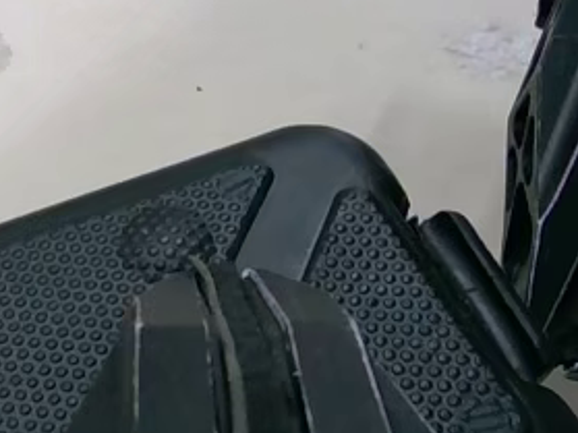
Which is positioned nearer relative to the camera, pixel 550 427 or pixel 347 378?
pixel 347 378

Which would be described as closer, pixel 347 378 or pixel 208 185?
pixel 347 378

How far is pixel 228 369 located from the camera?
0.067 meters

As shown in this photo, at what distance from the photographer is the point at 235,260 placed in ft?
0.364

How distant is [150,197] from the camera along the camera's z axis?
0.118 metres

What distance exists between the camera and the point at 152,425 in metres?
0.060

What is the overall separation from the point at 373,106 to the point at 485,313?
0.081 metres

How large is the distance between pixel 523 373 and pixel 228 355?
1.94 inches

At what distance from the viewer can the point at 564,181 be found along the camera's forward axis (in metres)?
0.112

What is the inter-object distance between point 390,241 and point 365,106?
72 mm

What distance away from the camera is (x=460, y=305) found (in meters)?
0.108

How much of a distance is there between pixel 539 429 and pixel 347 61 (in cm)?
11.0

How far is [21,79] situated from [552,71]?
11.9 cm

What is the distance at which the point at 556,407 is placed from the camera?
0.098m

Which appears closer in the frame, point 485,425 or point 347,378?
point 347,378

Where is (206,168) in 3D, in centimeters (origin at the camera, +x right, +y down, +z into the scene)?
(-1.2, -0.7, 12.2)

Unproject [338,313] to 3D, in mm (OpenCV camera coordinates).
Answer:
(5, 10, 82)

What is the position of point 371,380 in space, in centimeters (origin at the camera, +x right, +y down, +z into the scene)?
(0.7, 1.4, 7.0)

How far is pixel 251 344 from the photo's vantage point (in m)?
0.071

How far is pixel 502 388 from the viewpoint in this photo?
3.93 inches
